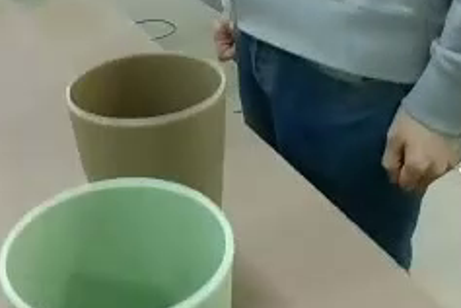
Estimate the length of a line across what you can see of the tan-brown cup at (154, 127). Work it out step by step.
Physical span ≈ 7.8 cm
Edges: (74, 127), (224, 127)
Span in pixels = 224 − 74 = 150 px
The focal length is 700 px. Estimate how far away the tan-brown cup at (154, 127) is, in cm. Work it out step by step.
Distance = focal length × physical span / span in pixels = 700 × 7.8 / 150 = 36.4 cm
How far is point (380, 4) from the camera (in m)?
0.679
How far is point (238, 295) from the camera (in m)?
0.459
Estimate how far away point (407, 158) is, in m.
0.737
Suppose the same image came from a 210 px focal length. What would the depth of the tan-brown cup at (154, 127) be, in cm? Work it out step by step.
Distance = focal length × physical span / span in pixels = 210 × 7.8 / 150 = 10.9 cm
